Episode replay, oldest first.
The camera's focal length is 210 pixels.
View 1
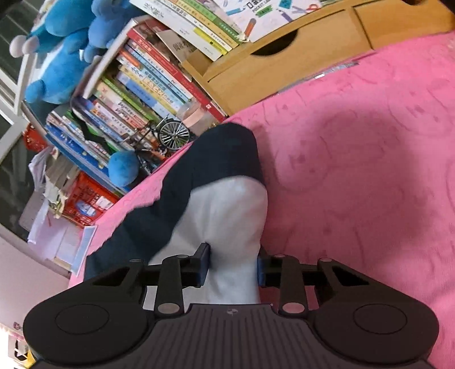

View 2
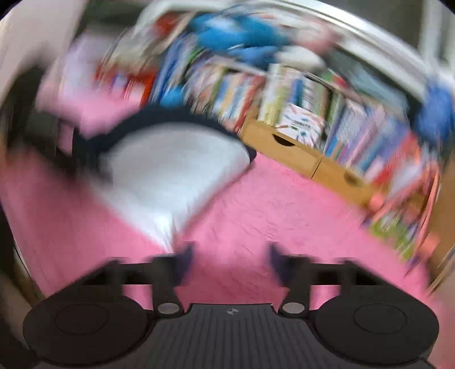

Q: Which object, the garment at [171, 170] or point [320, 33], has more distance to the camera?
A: Point [320, 33]
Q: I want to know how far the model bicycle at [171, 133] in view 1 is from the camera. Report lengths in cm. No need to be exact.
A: Approx. 39 cm
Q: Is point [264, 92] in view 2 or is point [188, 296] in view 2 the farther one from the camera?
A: Point [264, 92] in view 2
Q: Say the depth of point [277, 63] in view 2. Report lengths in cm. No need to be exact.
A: Approx. 58 cm
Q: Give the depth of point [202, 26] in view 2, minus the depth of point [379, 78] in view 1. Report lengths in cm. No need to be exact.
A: 37 cm
